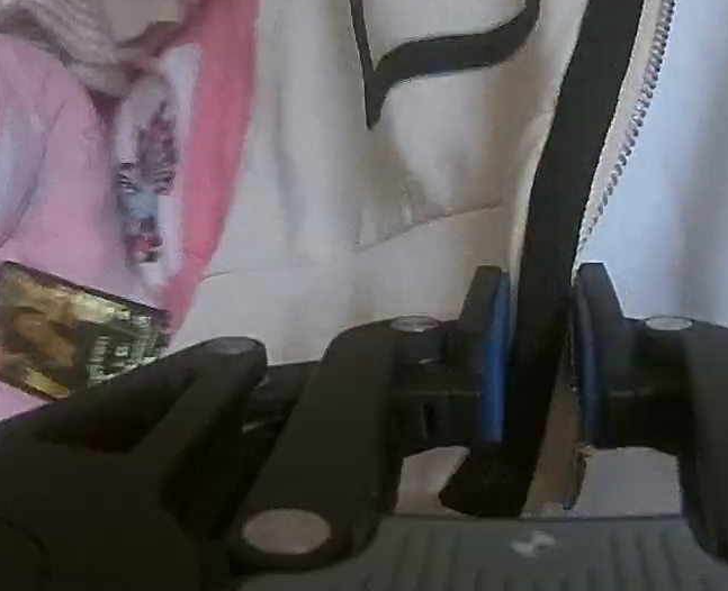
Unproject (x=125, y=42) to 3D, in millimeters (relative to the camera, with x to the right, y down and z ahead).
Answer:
(-189, -185, 611)

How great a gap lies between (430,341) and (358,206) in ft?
0.701

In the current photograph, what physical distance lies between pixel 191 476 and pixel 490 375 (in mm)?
40

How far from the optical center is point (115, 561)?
6.0 cm

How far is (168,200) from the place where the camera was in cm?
52.0

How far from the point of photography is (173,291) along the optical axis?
1.591 feet

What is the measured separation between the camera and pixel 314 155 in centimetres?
34.5

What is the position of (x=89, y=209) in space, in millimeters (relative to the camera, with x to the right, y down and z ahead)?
(-188, -50, 551)

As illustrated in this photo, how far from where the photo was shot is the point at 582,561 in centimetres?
5.8

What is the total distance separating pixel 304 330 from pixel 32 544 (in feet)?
0.847

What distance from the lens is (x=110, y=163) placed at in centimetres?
58.6

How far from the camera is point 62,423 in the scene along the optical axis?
0.261 feet

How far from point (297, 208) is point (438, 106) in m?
0.093

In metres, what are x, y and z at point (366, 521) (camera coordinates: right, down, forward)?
(0.000, 0.018, 0.066)

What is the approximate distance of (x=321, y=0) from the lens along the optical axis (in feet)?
1.165

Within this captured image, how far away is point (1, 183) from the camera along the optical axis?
52.7 centimetres
